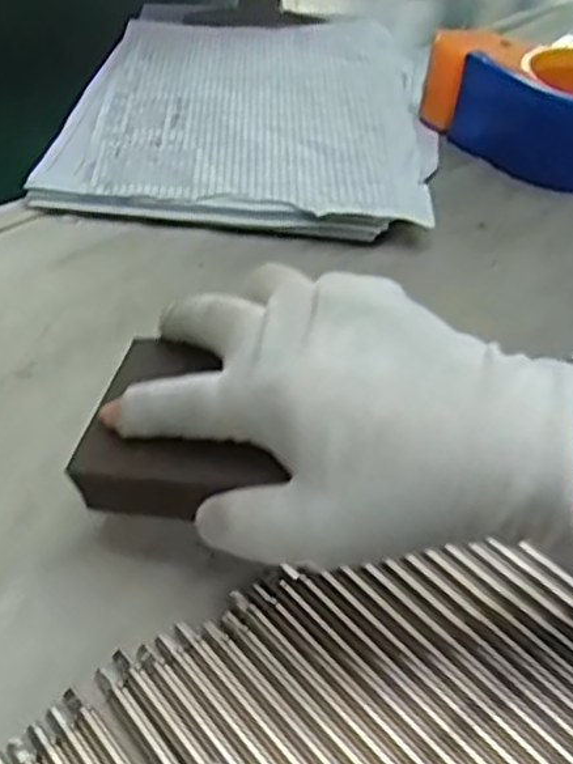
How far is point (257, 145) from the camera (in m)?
0.585
